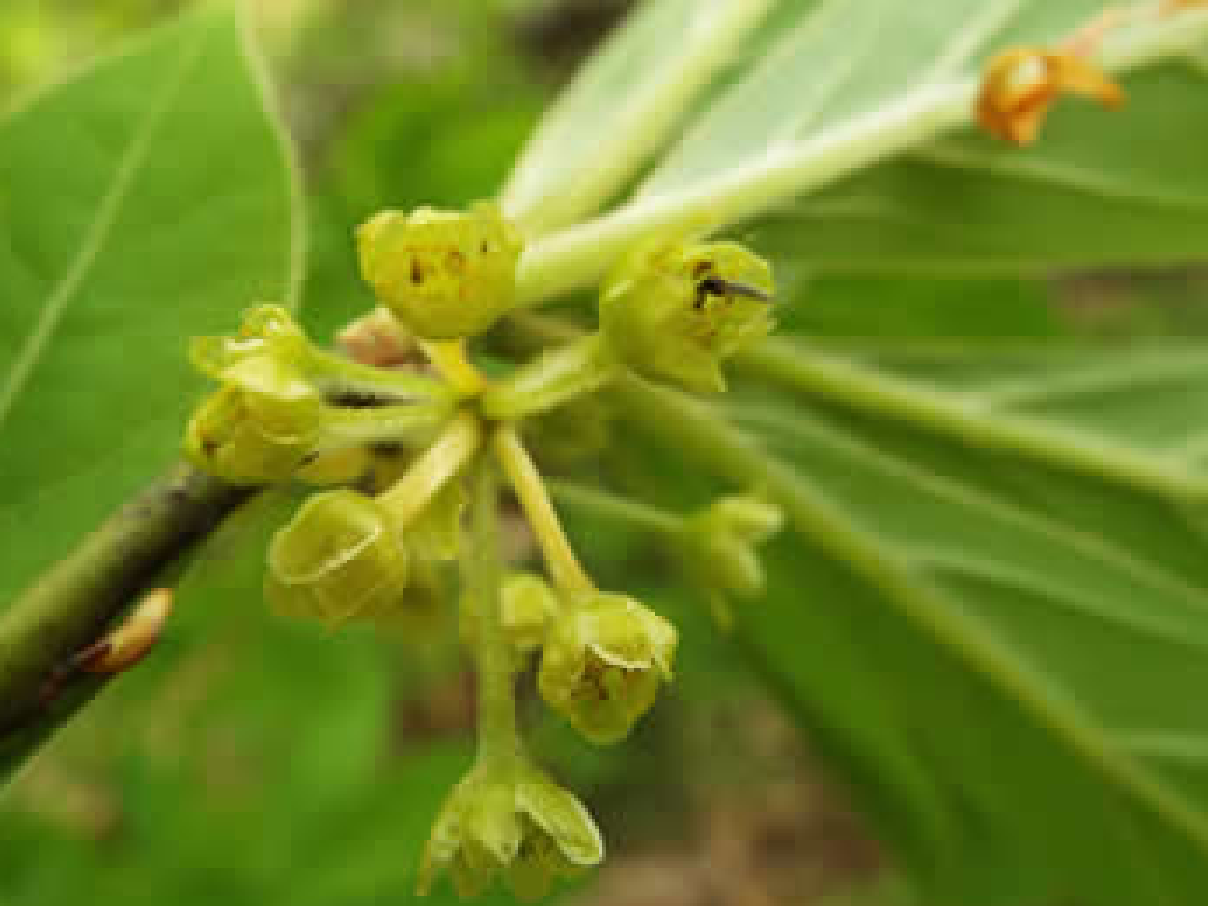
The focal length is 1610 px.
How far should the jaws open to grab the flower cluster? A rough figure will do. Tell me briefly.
The flower cluster measures 0.02 m across.
